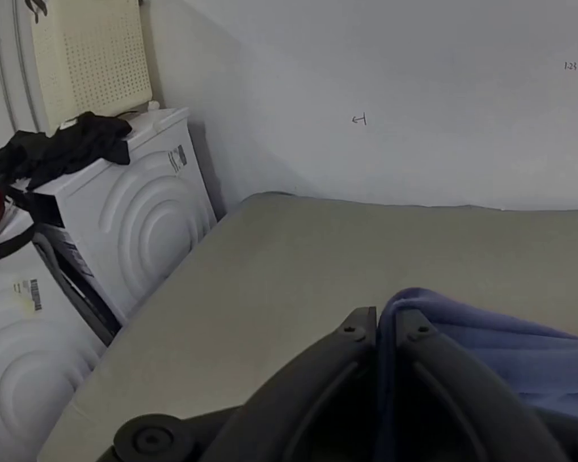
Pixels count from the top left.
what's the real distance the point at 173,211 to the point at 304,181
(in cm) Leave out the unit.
47.7
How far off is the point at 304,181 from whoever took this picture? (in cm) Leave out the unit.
116.8
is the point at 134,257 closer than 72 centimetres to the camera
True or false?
False.
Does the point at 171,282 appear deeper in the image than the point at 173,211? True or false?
False.
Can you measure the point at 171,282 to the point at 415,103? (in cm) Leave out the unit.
86.7
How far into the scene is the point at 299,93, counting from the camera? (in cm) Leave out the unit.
97.5
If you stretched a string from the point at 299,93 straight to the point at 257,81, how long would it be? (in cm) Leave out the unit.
15.7
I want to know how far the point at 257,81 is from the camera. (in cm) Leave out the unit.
101.1
